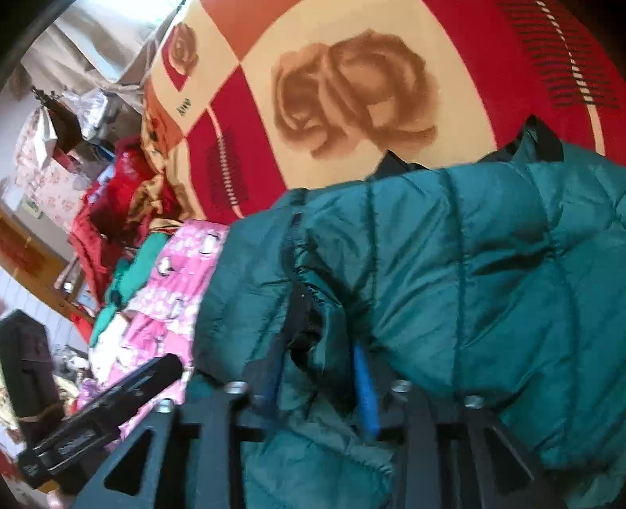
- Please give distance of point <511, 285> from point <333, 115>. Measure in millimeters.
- It's about 242mm.
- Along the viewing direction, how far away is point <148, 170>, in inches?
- Looks like 22.8in.
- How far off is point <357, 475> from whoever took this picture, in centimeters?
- It's about 8.3cm away.
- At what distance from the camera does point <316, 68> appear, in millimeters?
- Close to 222mm.
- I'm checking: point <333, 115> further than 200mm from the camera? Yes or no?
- Yes
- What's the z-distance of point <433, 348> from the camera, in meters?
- About 0.089m.
